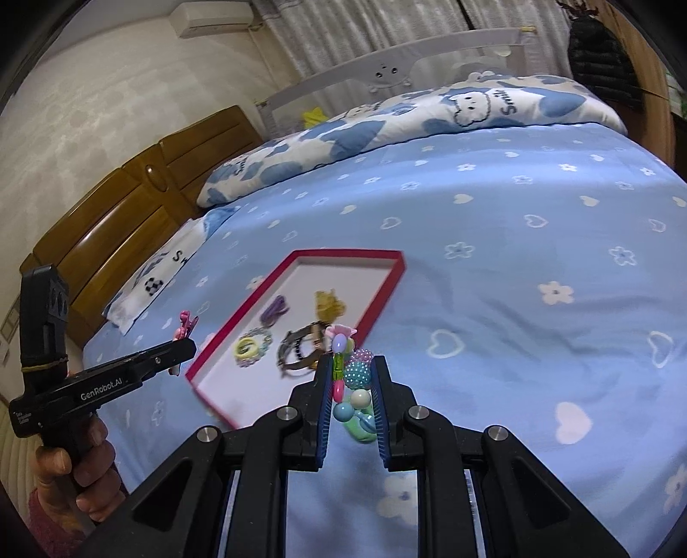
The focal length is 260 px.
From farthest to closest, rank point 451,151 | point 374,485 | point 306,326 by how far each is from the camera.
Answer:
point 451,151
point 306,326
point 374,485

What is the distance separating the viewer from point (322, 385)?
93 millimetres

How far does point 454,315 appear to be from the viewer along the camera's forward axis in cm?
26.4

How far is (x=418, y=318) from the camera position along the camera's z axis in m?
0.282

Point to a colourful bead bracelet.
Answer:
[357,374]

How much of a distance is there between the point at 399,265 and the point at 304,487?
277 mm

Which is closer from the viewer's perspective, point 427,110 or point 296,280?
point 296,280

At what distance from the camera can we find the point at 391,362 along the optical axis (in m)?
0.254

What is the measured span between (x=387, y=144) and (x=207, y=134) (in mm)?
1186

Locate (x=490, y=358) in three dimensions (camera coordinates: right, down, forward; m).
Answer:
(0.128, 0.058, 0.211)

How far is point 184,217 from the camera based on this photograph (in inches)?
46.46

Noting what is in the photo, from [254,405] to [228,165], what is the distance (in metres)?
1.407

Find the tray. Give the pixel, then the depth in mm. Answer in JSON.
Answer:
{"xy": [387, 283], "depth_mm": 316}

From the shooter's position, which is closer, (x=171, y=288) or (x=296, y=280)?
(x=296, y=280)

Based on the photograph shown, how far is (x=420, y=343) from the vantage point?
0.256 metres

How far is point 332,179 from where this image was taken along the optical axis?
0.779m

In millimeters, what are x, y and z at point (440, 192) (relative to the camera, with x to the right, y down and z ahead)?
(178, -197, 463)

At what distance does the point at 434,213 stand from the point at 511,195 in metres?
0.147

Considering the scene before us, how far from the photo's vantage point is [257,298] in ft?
1.340
